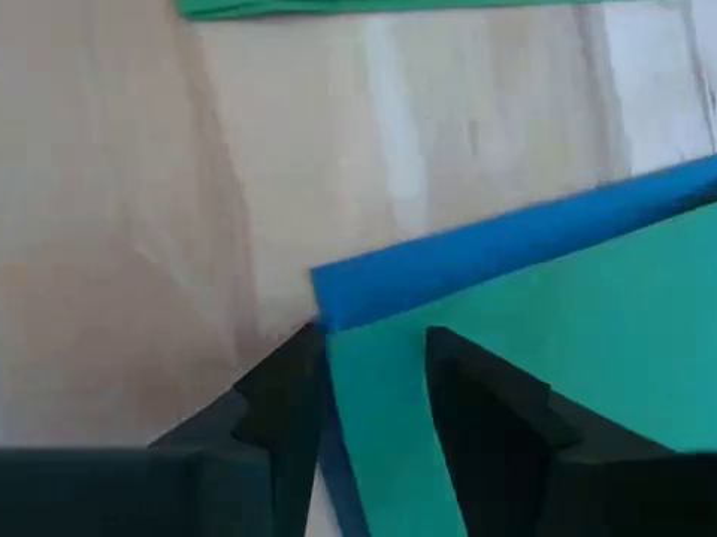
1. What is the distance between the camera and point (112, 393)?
about 9.3 cm
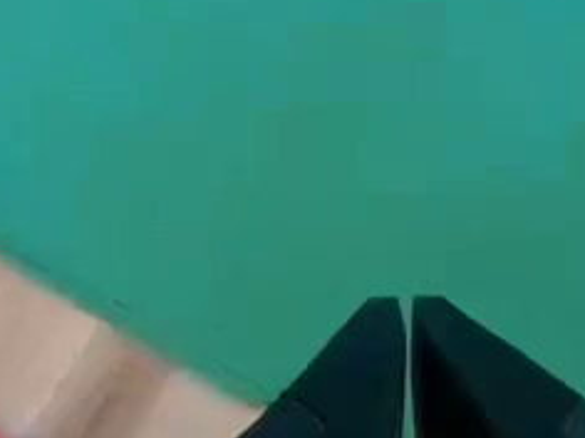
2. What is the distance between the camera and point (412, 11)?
about 19.8 cm
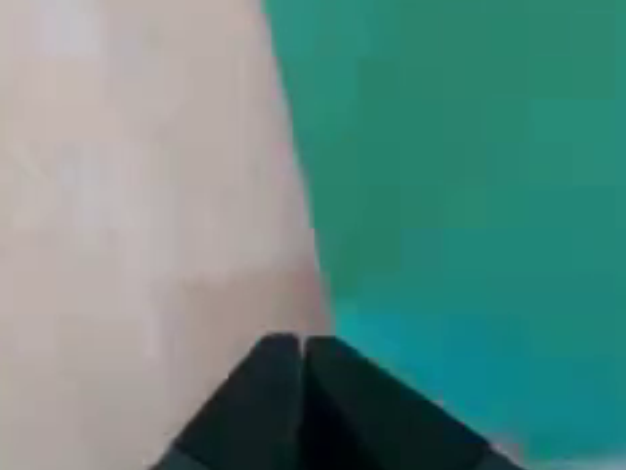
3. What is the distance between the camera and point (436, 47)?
about 13.0 cm
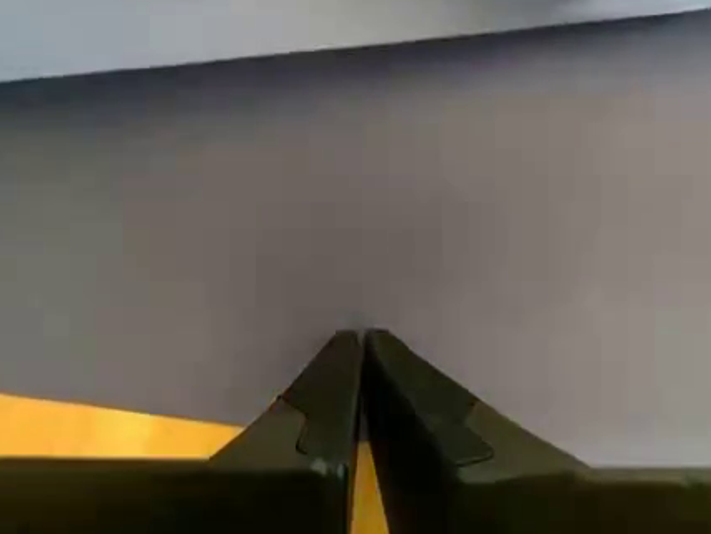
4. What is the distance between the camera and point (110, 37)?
about 10.9 cm
